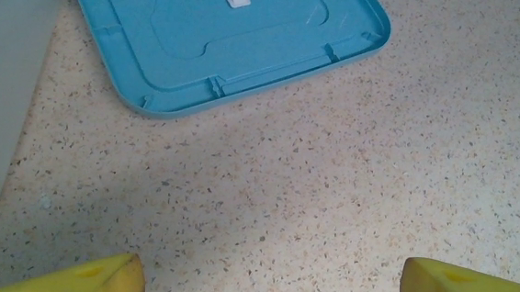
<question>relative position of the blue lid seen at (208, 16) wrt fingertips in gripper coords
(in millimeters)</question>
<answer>You'd move 54 millimetres left, 33 millimetres up and 243 millimetres forward.</answer>
